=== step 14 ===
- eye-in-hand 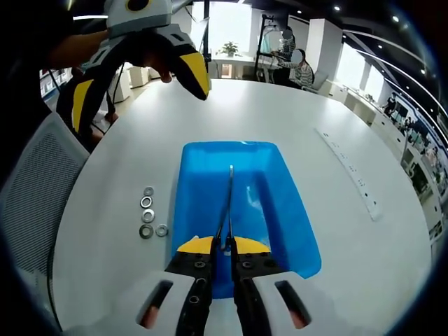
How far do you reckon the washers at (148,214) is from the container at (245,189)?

13.5 cm.

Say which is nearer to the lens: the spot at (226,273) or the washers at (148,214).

The spot at (226,273).

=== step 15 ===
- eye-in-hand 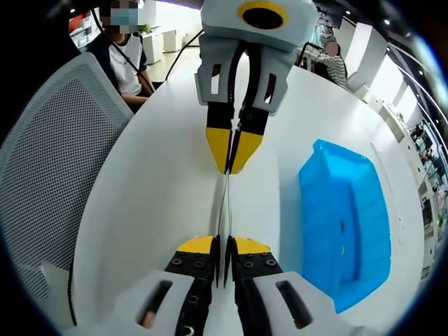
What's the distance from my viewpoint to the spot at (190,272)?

6.1 cm.

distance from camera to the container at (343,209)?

14.6 cm.

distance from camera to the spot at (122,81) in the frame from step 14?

219.4 cm.

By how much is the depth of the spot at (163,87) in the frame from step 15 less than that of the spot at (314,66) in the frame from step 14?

232.4 cm.

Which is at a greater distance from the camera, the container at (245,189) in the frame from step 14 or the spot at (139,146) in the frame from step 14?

The spot at (139,146) in the frame from step 14.

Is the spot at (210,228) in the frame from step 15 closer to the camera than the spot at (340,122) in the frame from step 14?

Yes.

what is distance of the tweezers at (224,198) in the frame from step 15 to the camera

14.5 cm.

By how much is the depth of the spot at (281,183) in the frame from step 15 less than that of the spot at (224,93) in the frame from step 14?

31.8 cm.

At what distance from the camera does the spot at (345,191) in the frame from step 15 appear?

16.1 cm.

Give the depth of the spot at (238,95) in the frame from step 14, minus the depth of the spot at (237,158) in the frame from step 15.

32.9 cm.

